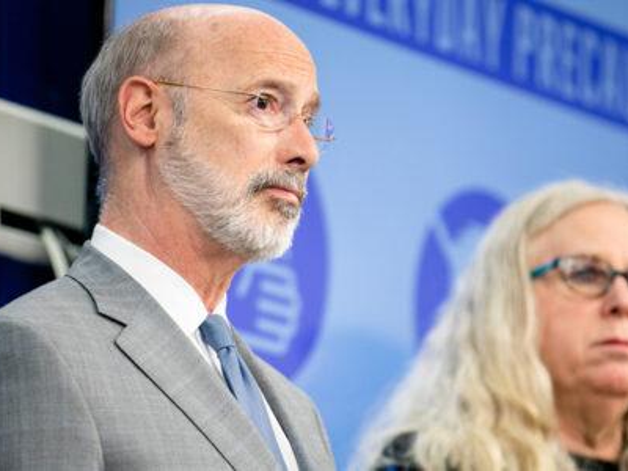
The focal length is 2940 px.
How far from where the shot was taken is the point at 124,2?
20.4ft

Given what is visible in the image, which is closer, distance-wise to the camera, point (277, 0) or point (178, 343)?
point (178, 343)

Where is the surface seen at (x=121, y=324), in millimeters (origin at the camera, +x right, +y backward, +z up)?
(-290, -4431, -134)

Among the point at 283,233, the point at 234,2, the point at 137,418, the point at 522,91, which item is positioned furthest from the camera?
the point at 522,91

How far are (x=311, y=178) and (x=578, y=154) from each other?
1785 millimetres

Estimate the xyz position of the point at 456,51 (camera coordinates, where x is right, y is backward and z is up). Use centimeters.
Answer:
(38, -789, 50)

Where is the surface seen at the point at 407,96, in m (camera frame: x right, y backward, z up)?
(0.24, -7.57, 0.36)

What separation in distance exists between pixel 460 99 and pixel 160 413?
3792 millimetres

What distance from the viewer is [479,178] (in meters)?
7.97

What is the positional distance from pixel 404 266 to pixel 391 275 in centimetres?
9

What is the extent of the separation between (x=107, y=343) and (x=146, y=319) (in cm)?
15

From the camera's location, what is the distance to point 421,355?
7435 mm

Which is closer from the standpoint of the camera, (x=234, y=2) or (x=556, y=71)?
(x=234, y=2)

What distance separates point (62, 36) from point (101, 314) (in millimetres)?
2142

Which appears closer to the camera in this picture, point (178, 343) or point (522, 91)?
point (178, 343)

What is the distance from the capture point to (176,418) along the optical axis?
4220mm

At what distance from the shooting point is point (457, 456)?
6.48 m

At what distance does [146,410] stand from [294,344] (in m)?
2.64

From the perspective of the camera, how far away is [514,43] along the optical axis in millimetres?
8323

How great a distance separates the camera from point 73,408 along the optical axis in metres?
3.99

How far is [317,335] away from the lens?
6.92 m

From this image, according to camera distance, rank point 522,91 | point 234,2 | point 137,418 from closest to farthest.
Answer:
point 137,418 < point 234,2 < point 522,91

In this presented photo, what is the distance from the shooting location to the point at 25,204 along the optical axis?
20.5 feet
